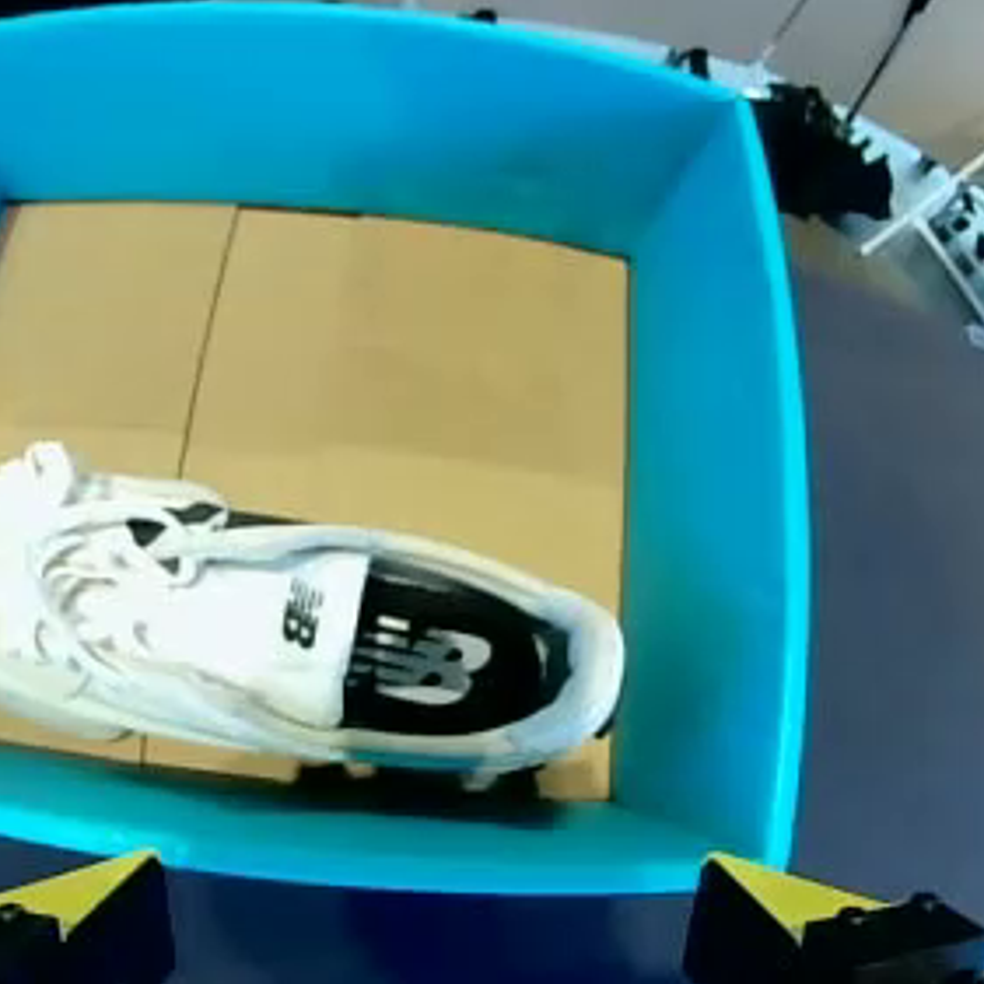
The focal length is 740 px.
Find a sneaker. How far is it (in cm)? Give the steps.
Position in the image: (99, 604)
Endpoints: (225, 744), (282, 523)
Size in the image = √((282 - 225)² + (744 - 523)²) = 228 px
True size ≈ 6.9 cm
Depth = focal length · true size / size in the image = 740 · 6.9 / 228 = 22.4 cm
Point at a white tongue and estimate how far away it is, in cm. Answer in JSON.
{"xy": [257, 628], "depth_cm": 21.8}
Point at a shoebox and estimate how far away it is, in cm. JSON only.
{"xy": [404, 365], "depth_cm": 34.1}
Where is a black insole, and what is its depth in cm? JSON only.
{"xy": [449, 663], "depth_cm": 27.4}
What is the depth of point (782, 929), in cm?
8.1
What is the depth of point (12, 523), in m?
0.24
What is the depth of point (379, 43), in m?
0.23
